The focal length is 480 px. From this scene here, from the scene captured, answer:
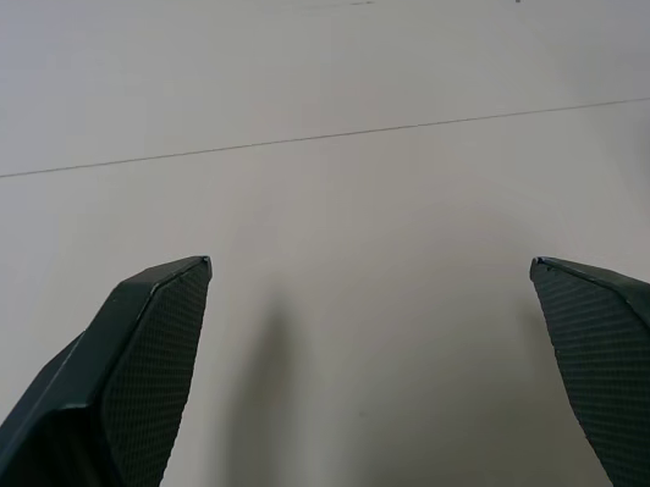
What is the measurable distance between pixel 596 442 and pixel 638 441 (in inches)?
0.46

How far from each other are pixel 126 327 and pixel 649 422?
2.90 inches

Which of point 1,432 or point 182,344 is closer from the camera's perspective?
point 1,432

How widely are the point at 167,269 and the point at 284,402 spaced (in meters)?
0.069

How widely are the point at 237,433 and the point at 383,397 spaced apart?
4.2cm

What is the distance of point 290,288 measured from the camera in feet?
0.544

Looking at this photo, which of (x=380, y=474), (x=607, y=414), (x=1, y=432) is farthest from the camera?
(x=380, y=474)

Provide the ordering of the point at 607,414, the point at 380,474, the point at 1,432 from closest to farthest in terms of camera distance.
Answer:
the point at 1,432 < the point at 607,414 < the point at 380,474

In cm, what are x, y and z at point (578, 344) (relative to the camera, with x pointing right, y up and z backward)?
(4.5, -1.8, -8.6)

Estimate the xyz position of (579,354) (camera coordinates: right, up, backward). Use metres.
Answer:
(0.045, -0.020, -0.085)

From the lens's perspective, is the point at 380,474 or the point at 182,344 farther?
the point at 380,474

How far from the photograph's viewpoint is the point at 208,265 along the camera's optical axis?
0.339ft

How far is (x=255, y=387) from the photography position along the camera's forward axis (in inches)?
5.65

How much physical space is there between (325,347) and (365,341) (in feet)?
0.042

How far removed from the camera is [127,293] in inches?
2.90

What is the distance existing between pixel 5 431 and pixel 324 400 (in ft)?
0.311

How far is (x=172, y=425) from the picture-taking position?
7.9 cm

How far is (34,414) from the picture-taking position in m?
0.056

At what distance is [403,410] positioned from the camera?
0.440 feet

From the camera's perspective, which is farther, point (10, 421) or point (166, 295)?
point (166, 295)

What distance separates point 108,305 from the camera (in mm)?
71

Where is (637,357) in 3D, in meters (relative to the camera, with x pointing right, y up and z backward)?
(0.045, -0.016, -0.069)

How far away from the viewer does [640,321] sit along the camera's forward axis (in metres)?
0.069
